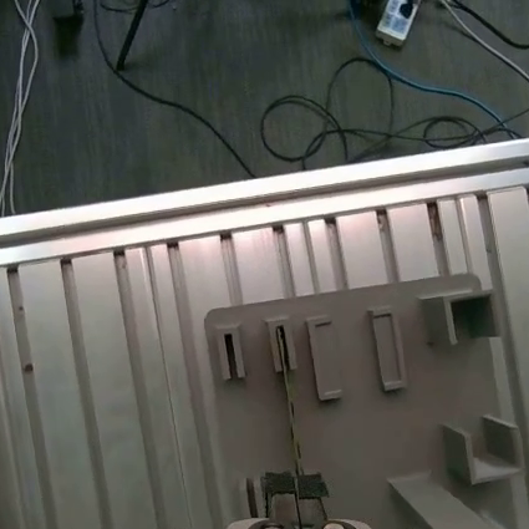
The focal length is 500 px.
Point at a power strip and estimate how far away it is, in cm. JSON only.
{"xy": [397, 24], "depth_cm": 122.6}
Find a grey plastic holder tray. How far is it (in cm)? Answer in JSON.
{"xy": [390, 364], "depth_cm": 35.4}
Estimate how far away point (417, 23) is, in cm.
125.1
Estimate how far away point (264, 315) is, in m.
0.360
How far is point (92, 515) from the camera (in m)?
0.358
